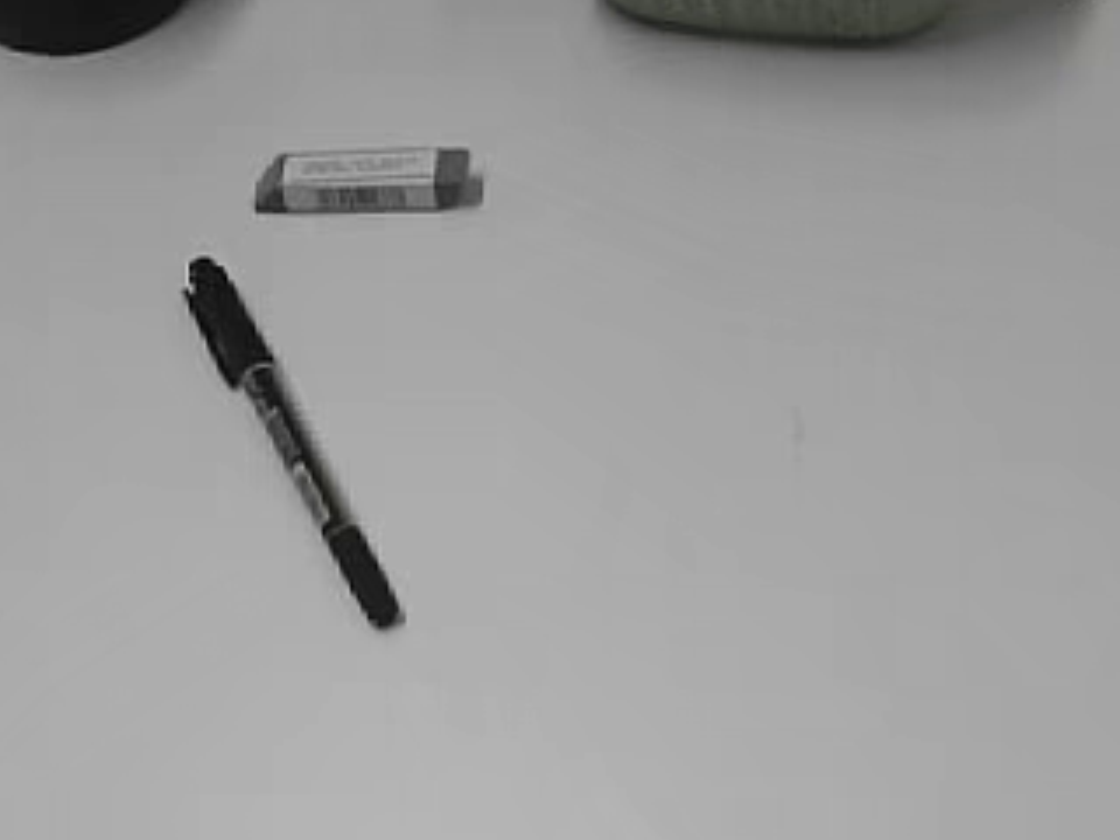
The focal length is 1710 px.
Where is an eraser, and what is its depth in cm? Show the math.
Position in the image: (327, 180)
Opposite edges: (260, 180), (467, 180)
Size in the image = 467 − 260 = 207 px
Real size ≈ 6.2 cm
Distance from the camera = focal length × real size / size in the image = 1710 × 6.2 / 207 = 51.2 cm
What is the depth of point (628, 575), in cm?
42.5
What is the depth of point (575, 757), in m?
0.396
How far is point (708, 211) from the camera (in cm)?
49.6
